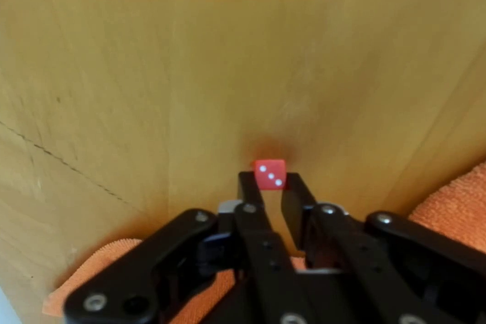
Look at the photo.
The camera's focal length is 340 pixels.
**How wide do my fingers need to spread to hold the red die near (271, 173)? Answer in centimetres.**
Roughly 1.6 cm

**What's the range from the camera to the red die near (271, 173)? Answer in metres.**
Roughly 0.167 m

